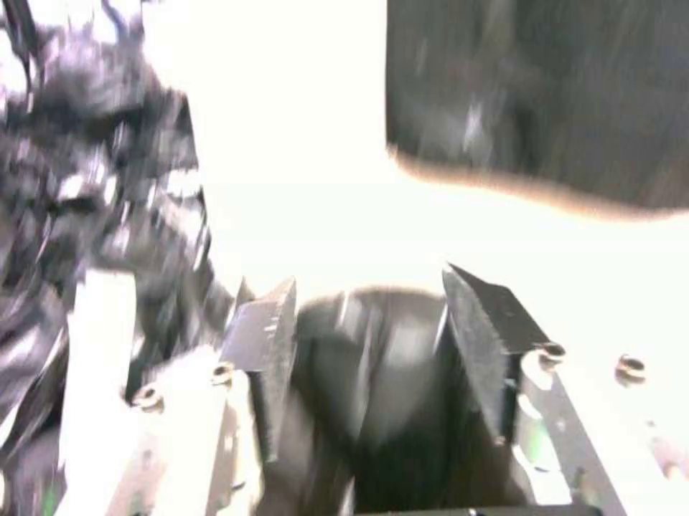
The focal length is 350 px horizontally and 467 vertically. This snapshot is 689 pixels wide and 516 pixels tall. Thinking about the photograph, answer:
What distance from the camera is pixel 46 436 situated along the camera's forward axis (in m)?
0.42

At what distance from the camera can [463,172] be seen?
0.44 m

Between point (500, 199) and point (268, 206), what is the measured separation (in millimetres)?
407

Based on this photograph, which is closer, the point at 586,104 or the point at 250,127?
the point at 586,104

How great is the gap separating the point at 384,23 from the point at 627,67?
9.80 inches

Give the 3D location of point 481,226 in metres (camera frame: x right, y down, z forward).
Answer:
(0.178, -0.033, 0.451)

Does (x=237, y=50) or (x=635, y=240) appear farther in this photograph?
(x=237, y=50)

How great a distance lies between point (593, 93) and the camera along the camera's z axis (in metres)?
0.30

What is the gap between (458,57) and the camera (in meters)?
0.36

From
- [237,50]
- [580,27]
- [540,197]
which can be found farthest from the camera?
[237,50]

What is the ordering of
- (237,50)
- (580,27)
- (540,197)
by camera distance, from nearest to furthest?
1. (580,27)
2. (540,197)
3. (237,50)

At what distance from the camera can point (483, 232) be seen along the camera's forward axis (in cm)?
45.3

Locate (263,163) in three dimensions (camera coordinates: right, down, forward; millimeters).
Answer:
(-144, -129, 618)

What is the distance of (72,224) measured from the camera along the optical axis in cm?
56.4

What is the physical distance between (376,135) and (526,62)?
7.85 inches

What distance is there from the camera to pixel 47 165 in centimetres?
58.6

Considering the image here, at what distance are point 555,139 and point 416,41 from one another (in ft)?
0.52

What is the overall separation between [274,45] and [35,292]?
0.43 meters

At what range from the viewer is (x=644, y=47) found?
0.908ft

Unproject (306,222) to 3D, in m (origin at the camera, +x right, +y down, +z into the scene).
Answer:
(-0.066, -0.049, 0.615)

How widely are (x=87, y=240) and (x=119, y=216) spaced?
5.8 centimetres

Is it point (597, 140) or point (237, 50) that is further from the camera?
point (237, 50)

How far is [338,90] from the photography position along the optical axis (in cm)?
48.6
